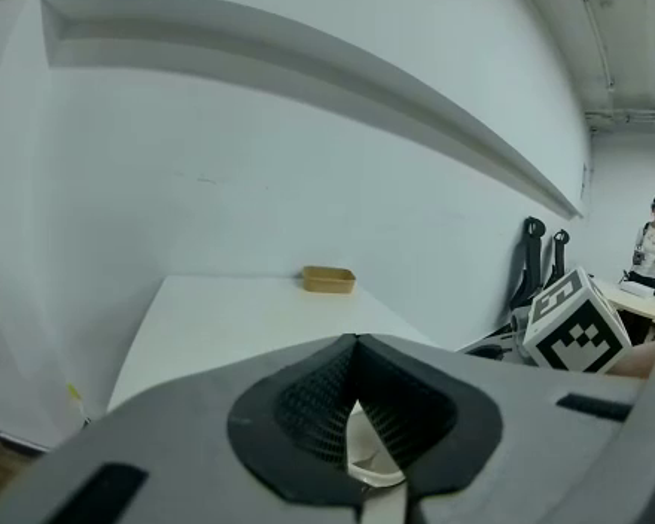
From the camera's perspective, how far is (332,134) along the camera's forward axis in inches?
26.86

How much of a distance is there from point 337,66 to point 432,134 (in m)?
0.52

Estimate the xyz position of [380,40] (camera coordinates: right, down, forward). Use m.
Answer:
(0.147, -0.673, 0.477)

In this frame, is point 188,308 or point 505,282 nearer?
point 188,308

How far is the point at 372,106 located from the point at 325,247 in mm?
563

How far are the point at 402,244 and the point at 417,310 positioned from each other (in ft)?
1.33

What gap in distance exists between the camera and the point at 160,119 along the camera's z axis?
0.48 meters

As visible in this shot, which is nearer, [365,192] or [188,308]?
[188,308]

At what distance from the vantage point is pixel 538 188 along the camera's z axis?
1455 mm

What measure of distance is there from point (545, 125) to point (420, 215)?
1.48 metres

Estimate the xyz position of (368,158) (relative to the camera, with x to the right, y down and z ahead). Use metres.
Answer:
(0.148, -0.381, 0.759)

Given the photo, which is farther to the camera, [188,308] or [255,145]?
[255,145]

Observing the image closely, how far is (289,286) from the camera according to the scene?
0.72 m

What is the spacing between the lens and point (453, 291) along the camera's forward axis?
4.013 ft

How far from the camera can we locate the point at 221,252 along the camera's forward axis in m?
0.67

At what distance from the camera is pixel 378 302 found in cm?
69.2

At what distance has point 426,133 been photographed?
32.41 inches
